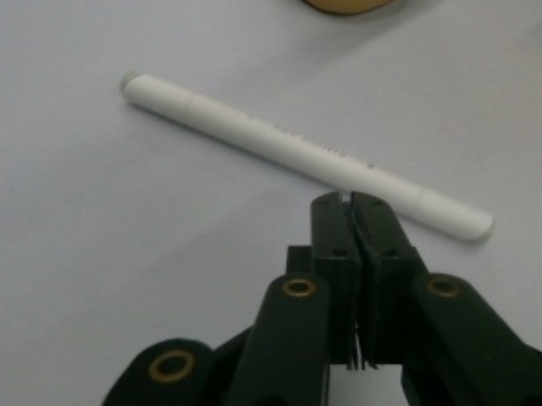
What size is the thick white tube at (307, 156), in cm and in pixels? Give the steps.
Physical size ≈ 15.1 cm
Edge pixels: (122, 80), (489, 232)
Size in pixels = sqrt((489 - 122)^2 + (232 - 80)^2) = 397 px
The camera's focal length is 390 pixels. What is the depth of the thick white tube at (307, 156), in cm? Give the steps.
Depth = focal length * physical size / size in pixels = 390 * 15.1 / 397 = 14.8 cm
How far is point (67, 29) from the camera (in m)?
0.171
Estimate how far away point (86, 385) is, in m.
0.107
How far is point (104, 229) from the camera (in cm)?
12.9
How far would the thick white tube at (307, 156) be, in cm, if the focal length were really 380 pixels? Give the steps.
Depth = focal length * physical size / size in pixels = 380 * 15.1 / 397 = 14.5 cm
